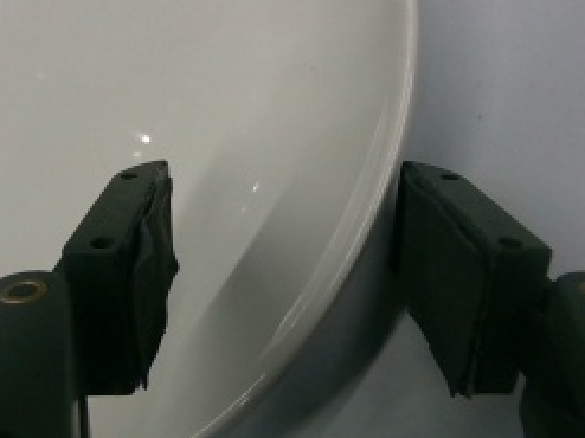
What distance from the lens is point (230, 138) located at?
132 mm

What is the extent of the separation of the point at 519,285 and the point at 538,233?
0.03 m

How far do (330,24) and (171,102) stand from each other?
4.7cm

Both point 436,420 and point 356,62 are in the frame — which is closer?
point 436,420

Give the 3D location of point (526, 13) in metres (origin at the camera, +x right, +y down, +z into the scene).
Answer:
(0.048, -0.043, 0.110)

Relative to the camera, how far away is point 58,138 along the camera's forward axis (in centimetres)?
15.9

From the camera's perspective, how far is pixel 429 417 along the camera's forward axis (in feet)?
0.32

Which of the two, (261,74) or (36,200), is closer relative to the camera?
(261,74)

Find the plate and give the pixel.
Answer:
(107,155)

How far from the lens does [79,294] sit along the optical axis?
0.07 meters

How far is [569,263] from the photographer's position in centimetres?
9.6

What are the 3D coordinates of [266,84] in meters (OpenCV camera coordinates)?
(-0.007, -0.034, 0.130)

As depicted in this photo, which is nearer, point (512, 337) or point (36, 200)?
point (512, 337)

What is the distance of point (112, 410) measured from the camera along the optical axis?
116mm

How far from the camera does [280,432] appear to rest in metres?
0.11

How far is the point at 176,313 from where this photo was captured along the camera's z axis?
12.3 cm

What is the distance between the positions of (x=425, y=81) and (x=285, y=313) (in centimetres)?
5.9

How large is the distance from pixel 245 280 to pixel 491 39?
7.5 centimetres
